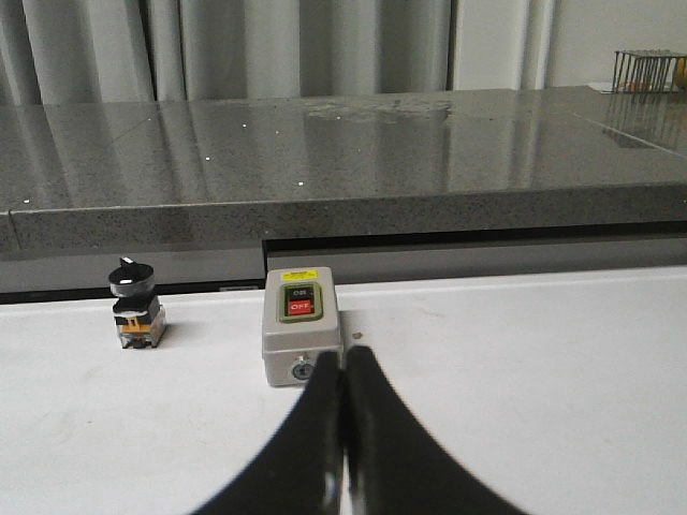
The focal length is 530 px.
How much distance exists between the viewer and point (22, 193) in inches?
21.06

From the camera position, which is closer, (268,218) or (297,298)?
(297,298)

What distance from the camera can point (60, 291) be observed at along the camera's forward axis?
0.531 m

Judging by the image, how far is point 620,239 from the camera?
55.4 cm

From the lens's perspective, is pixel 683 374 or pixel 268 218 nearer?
pixel 683 374

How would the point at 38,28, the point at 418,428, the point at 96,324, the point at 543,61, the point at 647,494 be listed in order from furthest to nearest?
1. the point at 543,61
2. the point at 38,28
3. the point at 96,324
4. the point at 647,494
5. the point at 418,428

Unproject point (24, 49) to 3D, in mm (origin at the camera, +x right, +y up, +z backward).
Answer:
(-611, 378, -1031)

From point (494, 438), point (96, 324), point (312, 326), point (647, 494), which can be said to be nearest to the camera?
point (647, 494)

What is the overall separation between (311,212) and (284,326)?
0.481 feet

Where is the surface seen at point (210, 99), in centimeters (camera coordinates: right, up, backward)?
(-26.6, 30.1, -109.5)

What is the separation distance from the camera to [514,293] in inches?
20.53

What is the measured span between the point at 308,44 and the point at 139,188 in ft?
2.170

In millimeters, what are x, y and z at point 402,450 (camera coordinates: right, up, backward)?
(9, -29, -74)

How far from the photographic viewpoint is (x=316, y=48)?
1.105 meters

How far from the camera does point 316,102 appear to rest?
1020mm

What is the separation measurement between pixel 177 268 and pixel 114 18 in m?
0.689

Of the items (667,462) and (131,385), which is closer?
(667,462)

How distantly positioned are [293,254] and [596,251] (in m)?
0.316

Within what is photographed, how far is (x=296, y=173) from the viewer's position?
583 mm

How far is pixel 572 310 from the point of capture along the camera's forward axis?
0.490 metres

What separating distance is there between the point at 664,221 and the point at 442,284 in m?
0.227

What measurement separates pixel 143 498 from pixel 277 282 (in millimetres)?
189

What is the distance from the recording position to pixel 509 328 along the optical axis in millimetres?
465
